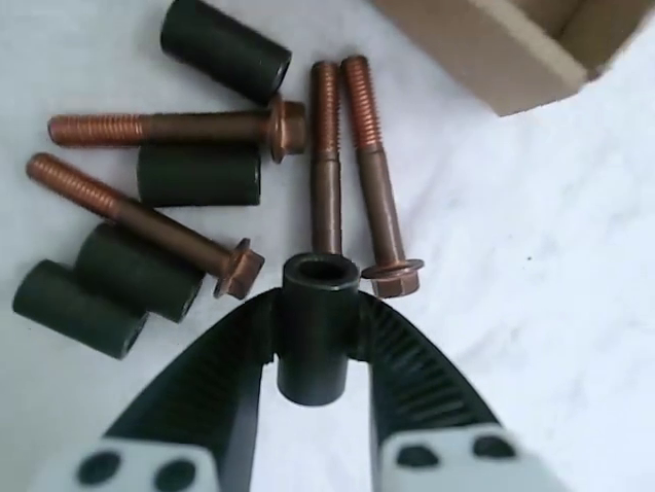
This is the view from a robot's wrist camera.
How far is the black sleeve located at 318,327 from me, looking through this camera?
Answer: around 116 mm
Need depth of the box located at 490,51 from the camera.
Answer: around 120 mm
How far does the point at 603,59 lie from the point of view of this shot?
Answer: around 119 mm
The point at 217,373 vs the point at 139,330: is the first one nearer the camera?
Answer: yes
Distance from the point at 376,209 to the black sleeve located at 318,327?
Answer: around 47 mm
